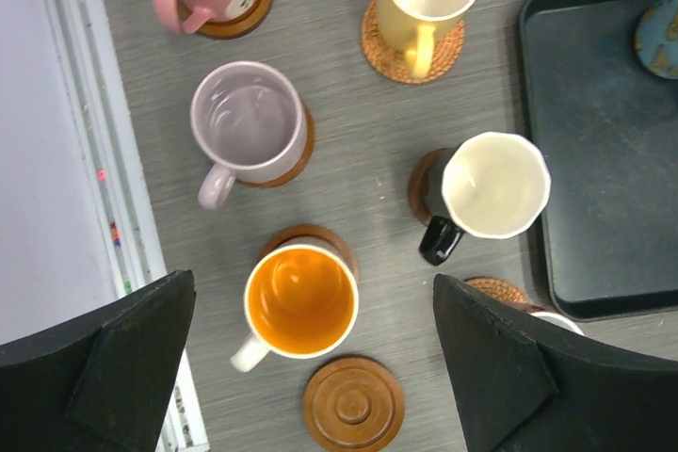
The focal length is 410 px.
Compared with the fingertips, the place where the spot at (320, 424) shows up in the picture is lower.
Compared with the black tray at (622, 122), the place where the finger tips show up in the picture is lower.
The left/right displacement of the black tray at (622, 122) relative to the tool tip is 12.8 in to the right.
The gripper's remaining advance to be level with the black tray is 11.0 in.
